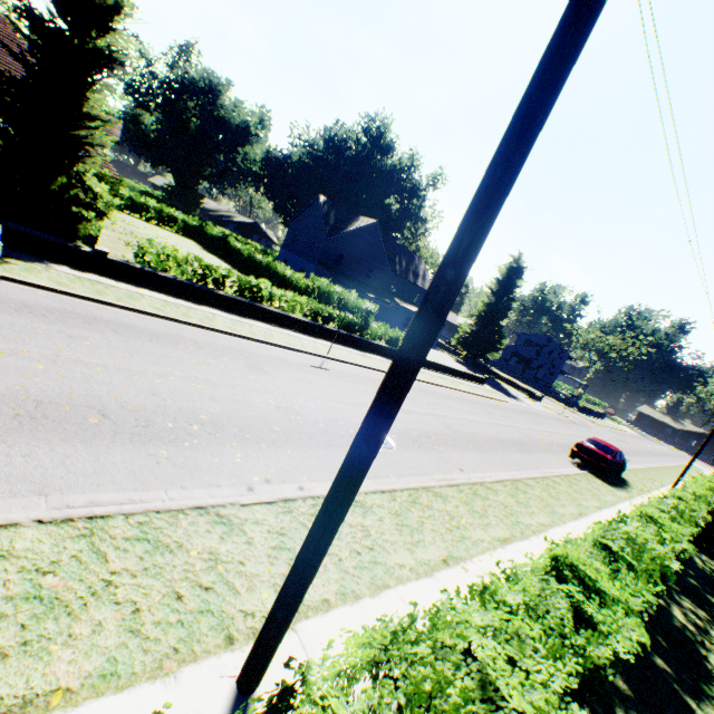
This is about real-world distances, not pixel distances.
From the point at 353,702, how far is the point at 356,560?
11.5 ft

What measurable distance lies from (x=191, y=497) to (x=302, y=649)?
2615 millimetres

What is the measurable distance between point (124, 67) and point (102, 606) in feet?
53.6

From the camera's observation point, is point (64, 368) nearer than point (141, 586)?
No

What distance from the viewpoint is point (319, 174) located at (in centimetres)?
5247

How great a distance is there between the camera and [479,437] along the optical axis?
1556 centimetres

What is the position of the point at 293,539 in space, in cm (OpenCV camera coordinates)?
(-93, 268, 525)

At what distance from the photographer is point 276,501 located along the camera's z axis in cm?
585

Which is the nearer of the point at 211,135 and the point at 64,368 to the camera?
the point at 64,368

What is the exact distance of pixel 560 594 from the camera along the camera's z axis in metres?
4.05

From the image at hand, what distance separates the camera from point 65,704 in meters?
2.70

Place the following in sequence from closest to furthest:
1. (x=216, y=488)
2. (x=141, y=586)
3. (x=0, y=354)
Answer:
(x=141, y=586) → (x=216, y=488) → (x=0, y=354)

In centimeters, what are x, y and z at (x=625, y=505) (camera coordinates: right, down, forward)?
(1144, 635, 1523)

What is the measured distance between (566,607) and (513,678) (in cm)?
170

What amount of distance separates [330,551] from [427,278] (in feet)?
174

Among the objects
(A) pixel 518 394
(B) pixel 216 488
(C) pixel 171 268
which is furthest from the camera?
(A) pixel 518 394

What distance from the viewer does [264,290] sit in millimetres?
18469

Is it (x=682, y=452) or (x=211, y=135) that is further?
(x=682, y=452)

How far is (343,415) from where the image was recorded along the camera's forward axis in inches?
432

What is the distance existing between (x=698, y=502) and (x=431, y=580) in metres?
16.3

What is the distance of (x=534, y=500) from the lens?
11.1 metres

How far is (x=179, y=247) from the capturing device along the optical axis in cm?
3139

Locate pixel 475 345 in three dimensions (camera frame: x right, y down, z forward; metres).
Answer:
(16.07, -1.58, 48.28)
